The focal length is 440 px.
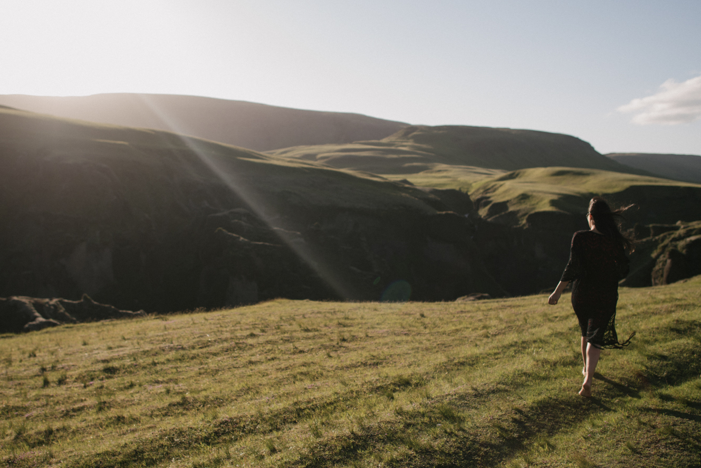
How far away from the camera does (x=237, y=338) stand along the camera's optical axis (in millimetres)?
14510

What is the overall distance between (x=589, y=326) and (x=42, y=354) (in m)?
15.9

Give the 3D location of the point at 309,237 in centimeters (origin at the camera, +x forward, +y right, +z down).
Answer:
(5446, -529, 42)

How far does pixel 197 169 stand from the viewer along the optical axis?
2370 inches

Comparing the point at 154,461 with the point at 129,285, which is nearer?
the point at 154,461

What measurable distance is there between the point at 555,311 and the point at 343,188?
55.6 meters

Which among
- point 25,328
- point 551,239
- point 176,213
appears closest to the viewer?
point 25,328

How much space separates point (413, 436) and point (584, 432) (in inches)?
108

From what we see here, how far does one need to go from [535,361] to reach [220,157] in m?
67.3

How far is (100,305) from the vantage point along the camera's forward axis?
26582mm

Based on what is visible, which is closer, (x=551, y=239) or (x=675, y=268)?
(x=675, y=268)

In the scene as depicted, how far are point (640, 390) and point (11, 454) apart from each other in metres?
11.7

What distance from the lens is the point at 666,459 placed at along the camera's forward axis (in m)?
6.56

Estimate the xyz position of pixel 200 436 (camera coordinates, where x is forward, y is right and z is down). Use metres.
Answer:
(7.59, -2.68, 3.60)

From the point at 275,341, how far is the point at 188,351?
2.71 meters

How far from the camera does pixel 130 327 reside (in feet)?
60.8

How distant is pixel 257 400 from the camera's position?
9066mm

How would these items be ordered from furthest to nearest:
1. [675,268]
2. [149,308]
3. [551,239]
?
[551,239] → [149,308] → [675,268]

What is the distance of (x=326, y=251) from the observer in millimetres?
52370

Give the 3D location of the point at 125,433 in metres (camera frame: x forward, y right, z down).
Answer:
(7.98, -4.27, 3.78)

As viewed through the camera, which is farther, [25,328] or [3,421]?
[25,328]

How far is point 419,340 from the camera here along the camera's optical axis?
13671 mm

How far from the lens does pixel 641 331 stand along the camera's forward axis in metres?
11.9
